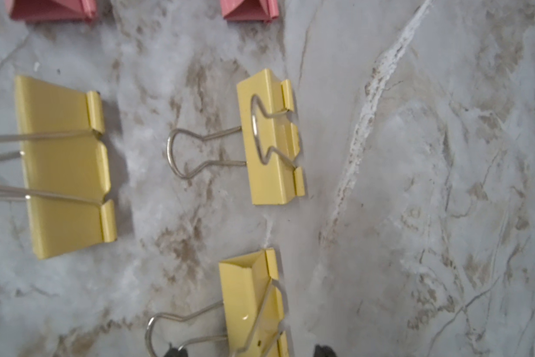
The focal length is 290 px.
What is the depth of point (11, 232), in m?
0.101
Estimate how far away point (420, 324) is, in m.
0.181
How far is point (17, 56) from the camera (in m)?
0.101
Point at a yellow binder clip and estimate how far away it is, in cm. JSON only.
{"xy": [264, 95], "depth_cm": 11.8}
